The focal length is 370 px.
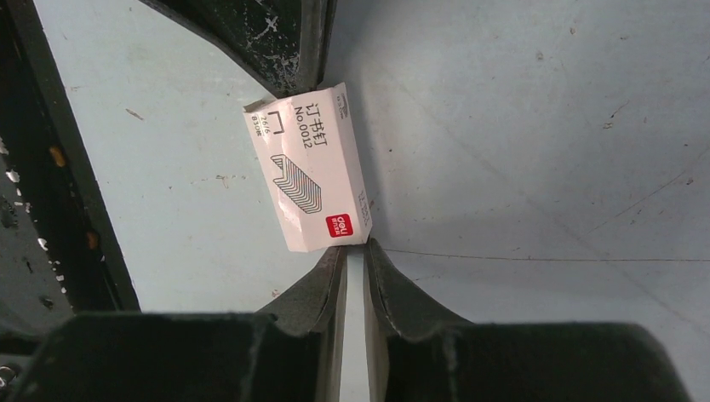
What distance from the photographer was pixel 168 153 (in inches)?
5.64

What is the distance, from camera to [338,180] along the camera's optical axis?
0.121m

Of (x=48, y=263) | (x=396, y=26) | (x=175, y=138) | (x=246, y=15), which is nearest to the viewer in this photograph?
(x=246, y=15)

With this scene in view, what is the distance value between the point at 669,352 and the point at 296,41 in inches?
7.82

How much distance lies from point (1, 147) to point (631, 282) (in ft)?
0.853

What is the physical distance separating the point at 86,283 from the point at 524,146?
21.6 cm

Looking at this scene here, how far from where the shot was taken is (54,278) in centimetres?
17.6

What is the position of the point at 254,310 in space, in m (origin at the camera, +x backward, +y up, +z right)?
(-0.177, -0.053, -0.048)

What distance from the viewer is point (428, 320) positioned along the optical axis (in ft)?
0.229

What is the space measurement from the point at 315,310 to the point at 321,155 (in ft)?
0.182

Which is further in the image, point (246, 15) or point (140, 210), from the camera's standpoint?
point (140, 210)

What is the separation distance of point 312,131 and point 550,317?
0.424 feet

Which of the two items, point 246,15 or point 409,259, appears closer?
point 246,15

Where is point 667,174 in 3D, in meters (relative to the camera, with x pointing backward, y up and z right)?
(-0.125, 0.009, 0.109)

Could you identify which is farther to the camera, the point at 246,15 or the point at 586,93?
the point at 586,93

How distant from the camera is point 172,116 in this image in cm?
13.6

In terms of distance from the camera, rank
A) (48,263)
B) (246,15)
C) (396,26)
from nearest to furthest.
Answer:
(246,15)
(396,26)
(48,263)

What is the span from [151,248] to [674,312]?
8.90 inches

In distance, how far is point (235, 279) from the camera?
0.551 ft

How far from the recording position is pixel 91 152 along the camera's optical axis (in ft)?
0.480

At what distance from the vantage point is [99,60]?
13.0 cm

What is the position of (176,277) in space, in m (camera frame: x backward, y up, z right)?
(-0.171, -0.036, -0.083)

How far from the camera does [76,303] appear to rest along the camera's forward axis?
0.185 m
